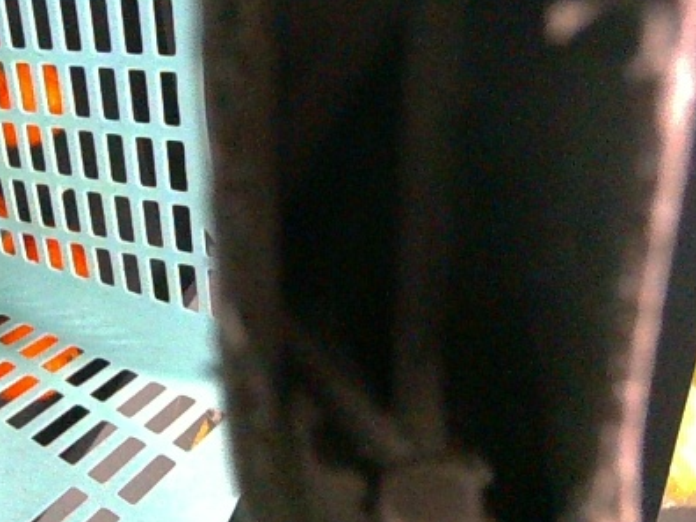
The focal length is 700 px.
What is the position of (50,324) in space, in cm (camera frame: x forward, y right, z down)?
(32.0, -13.9, 3.0)

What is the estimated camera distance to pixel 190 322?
0.28m

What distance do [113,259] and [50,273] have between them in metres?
0.04

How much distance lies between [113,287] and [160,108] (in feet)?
0.28

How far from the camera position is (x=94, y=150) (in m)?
0.27

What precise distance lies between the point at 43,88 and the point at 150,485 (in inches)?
6.34

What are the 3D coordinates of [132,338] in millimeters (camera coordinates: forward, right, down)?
(295, -92, 33)

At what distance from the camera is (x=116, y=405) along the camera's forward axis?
0.28 metres

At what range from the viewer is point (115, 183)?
0.27 metres

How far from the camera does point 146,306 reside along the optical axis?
290 mm

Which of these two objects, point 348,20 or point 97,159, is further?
point 97,159

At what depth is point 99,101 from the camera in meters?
0.26

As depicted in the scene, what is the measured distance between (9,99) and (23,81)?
1.2 cm

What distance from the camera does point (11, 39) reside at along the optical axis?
0.894 ft

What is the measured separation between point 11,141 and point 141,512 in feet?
0.54

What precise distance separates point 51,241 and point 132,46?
103 millimetres

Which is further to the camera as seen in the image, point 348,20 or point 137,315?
point 137,315

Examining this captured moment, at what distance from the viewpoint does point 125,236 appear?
0.28m

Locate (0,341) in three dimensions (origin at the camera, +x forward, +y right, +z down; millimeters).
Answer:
(312, -159, 37)

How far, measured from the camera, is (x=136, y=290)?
28.9cm
